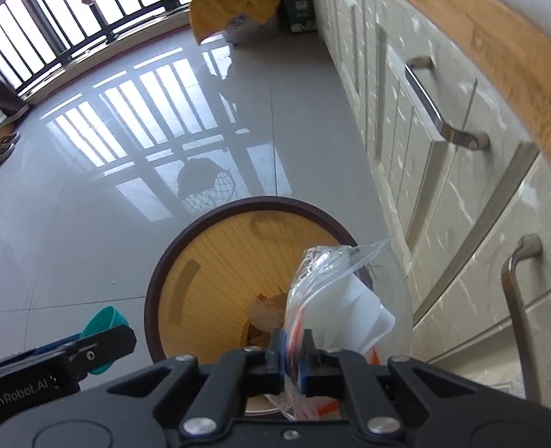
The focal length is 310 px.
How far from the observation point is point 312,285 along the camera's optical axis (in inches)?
4.93

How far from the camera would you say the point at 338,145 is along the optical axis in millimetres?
727

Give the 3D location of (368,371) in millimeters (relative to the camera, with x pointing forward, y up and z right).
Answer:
(75, -39, 25)

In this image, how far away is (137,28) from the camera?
1.456m

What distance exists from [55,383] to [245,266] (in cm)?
36.2

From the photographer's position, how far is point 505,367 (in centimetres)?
14.1

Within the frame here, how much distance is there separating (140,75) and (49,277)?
0.991 m

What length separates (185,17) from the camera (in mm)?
1423

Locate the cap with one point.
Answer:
(103, 324)

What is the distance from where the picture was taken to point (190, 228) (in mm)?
361

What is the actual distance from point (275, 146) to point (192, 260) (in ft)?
1.552

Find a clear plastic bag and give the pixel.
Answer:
[338, 299]

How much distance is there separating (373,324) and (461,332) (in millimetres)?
162

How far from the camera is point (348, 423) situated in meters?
0.053

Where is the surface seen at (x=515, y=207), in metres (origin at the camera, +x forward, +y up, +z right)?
(0.129, 0.012, 0.125)

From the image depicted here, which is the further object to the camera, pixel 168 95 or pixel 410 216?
pixel 168 95

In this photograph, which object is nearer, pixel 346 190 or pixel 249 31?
pixel 346 190

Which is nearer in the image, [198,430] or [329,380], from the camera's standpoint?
[198,430]

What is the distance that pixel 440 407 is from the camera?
0.052 meters
